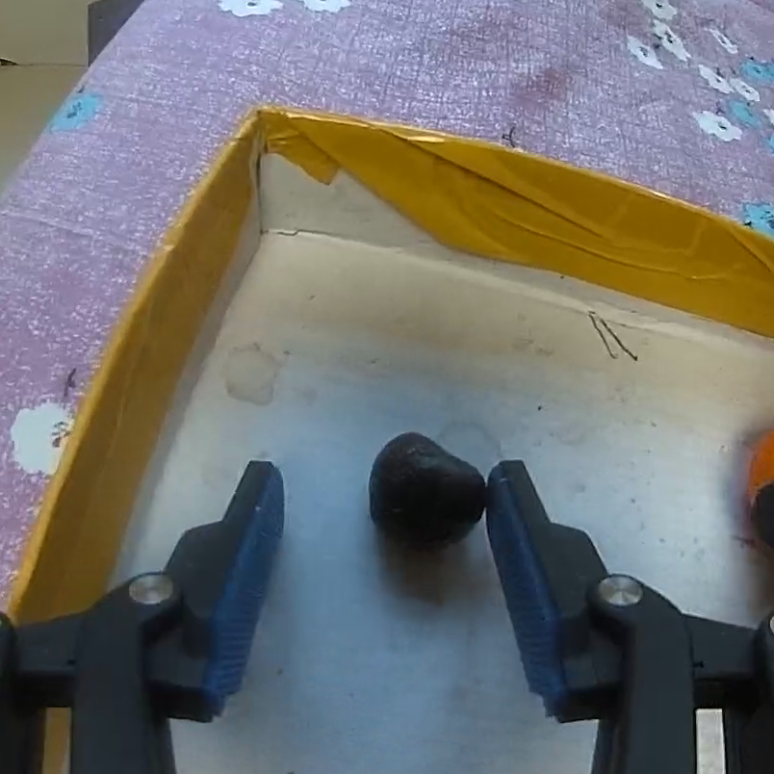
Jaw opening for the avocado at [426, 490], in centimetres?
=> roughly 2.5 cm
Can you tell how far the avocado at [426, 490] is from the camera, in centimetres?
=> Depth: 11.7 cm.
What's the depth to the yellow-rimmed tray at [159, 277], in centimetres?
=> Maybe 11.1 cm.
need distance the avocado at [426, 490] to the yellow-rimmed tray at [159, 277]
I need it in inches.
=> approx 2.7 in
